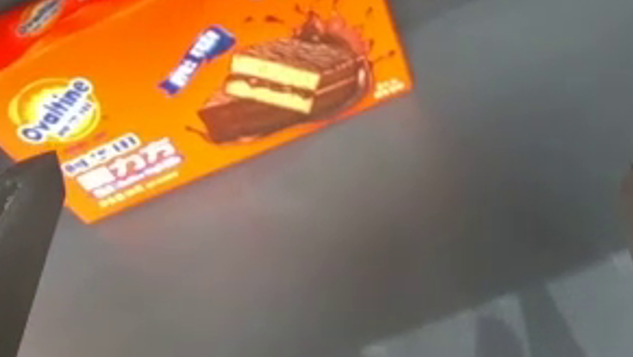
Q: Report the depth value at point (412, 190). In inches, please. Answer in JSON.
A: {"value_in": 12.1}
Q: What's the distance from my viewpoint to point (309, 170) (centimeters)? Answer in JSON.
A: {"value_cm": 33.1}
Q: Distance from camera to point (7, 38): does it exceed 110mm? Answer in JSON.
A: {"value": true}
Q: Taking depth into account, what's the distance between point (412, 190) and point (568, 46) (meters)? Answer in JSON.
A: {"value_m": 0.097}
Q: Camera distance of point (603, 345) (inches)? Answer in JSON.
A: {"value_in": 9.7}
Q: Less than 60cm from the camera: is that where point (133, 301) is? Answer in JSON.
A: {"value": true}
